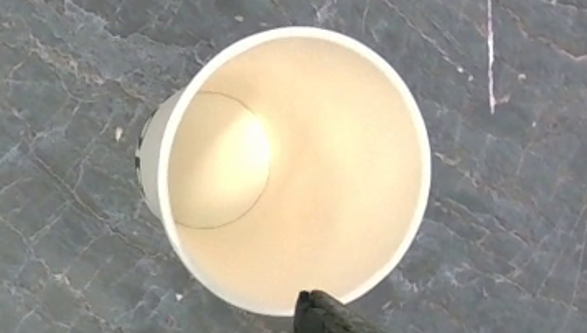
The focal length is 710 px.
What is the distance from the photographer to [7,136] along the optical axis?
28.9 cm

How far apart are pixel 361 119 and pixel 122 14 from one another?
11.8 centimetres

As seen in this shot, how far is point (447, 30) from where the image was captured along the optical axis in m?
0.368

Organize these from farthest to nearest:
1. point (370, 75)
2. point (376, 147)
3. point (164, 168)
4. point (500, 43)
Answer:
point (500, 43)
point (376, 147)
point (370, 75)
point (164, 168)

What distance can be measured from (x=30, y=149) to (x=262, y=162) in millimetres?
105

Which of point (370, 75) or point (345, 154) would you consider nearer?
point (370, 75)

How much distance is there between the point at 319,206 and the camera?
28.7 centimetres

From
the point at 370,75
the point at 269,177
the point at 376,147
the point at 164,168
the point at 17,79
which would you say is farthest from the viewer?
the point at 269,177

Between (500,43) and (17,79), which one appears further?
(500,43)

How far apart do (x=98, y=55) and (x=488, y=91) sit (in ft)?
0.634

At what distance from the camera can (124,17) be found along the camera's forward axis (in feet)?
1.005

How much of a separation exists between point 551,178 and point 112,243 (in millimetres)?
228

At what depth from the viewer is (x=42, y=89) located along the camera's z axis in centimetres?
29.4

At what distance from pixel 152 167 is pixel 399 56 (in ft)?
0.549

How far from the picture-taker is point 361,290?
0.767 feet

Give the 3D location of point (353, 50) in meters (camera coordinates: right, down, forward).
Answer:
(0.017, -0.035, 0.226)

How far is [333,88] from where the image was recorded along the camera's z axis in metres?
0.260

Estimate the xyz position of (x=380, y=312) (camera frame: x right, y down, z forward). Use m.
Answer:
(0.041, 0.073, 0.364)

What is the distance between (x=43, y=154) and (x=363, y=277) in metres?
0.148

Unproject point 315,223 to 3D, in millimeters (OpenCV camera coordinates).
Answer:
(8, 22, 282)

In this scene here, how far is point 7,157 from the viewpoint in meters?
0.289

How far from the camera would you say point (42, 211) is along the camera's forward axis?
296 millimetres

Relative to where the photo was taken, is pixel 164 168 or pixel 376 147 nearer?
pixel 164 168
